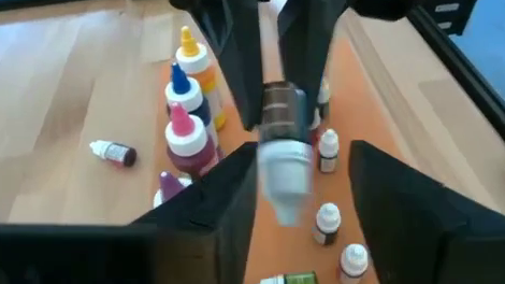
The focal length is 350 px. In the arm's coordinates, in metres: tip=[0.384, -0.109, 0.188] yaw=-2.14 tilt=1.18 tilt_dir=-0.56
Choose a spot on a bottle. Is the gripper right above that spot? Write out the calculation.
Bottle: pixel (191, 152)
Spot straight below the gripper: (295, 166)
Error right in the image ≈ -0.062 m
Error up in the image ≈ 0.085 m
Image right, in the arm's axes = (cos(yaw), sin(yaw)) = (cos(-2.14), sin(-2.14)) = (-0.539, -0.842)
Image up, in the arm's axes = (-sin(yaw), cos(yaw)) = (0.842, -0.539)
Move = error right · image right + error up · image up = -0.062 · (-0.539, -0.842) + 0.085 · (0.842, -0.539) = (0.105, 0.006) m
New position = tip + move = (0.384, -0.109) + (0.105, 0.006) = (0.489, -0.103) m
Length of the move = √(0.105² + 0.006²) = 0.105 m
Lined up (within 0.02 m)? 0.105 ≥ 0.02, so no
